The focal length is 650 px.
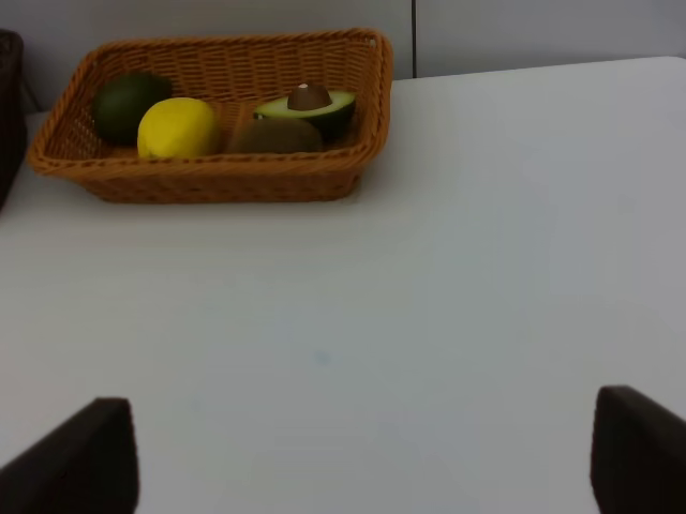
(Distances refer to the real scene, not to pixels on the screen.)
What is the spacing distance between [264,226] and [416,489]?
25.7 centimetres

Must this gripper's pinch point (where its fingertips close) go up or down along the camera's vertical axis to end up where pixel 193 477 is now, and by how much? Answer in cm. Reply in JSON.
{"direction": "down", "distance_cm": 10.3}

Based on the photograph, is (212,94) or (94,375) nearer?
(94,375)

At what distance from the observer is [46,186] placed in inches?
23.85

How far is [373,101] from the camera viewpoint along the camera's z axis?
0.56 m

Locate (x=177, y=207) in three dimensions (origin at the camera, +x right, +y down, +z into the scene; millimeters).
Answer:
(-147, -45, 575)

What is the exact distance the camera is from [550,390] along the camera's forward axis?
0.42 m

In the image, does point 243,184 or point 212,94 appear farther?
point 212,94

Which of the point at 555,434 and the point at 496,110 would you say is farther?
the point at 496,110

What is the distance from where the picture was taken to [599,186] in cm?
54.3

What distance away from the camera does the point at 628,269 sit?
480 millimetres

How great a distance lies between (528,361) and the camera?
43.3 centimetres

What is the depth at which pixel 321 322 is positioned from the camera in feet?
1.55

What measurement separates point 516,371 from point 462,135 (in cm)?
26.1

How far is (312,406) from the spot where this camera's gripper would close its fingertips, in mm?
311

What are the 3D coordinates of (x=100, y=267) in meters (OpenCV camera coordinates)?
(-0.198, 0.007, 0.532)

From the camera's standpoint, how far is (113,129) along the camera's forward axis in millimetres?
628

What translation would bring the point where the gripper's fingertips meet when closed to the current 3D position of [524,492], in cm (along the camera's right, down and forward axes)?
(10.0, 10.3, 25.4)

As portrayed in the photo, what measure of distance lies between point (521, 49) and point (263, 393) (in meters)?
0.47

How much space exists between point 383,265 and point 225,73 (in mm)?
300

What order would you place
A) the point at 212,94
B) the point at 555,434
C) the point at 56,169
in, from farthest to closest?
the point at 212,94 > the point at 56,169 > the point at 555,434

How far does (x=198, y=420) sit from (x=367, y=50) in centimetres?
39.3

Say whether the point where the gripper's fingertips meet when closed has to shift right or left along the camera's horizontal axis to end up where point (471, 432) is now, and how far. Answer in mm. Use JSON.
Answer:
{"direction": "right", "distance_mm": 75}

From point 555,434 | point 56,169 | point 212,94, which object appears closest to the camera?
point 555,434

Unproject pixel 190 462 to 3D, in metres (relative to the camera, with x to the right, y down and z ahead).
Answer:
(-0.095, 0.125, 0.405)

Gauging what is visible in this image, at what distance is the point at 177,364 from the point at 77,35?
0.43 m

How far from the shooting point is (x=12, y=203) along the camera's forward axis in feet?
1.94
